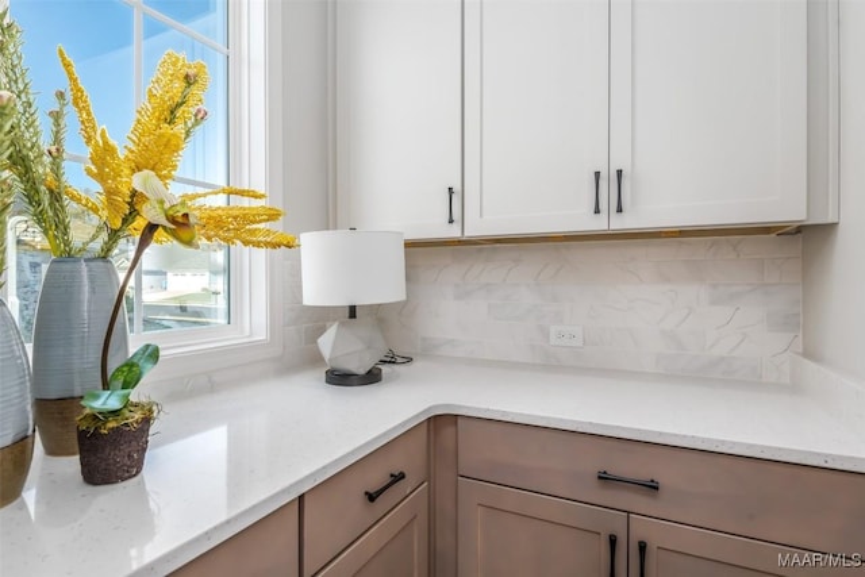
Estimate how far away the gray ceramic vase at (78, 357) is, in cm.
78.4
